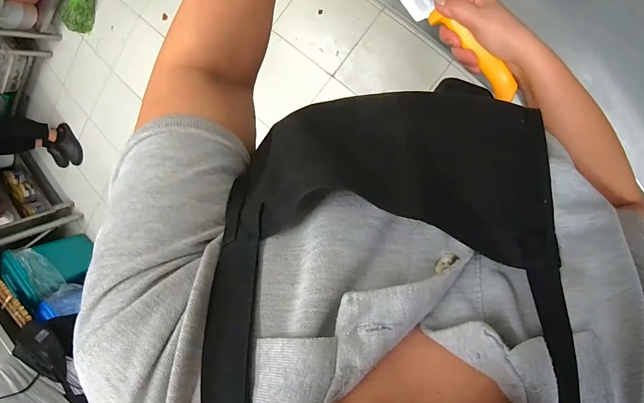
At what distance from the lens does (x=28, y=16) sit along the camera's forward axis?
1246 millimetres

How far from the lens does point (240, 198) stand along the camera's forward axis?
0.22 m

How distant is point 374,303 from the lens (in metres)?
0.15

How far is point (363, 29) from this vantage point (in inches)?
45.61

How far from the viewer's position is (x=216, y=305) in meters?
0.17

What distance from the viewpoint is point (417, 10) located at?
36.8 cm

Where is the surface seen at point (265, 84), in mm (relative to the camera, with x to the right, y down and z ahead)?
(-213, -440, 1339)

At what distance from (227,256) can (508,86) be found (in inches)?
13.08

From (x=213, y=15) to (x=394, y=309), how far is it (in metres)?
0.26

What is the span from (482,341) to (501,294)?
3.9 cm

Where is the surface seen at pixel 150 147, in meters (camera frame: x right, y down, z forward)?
(-0.111, -0.033, 0.221)

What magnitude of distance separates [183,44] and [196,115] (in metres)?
0.07

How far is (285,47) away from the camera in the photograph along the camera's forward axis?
1.27m

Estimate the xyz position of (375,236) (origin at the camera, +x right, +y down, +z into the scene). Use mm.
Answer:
(26, 18, 182)

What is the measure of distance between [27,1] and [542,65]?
2.03 metres

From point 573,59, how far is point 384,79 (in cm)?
85.2

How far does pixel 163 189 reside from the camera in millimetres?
198

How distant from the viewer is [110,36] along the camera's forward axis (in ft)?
4.74
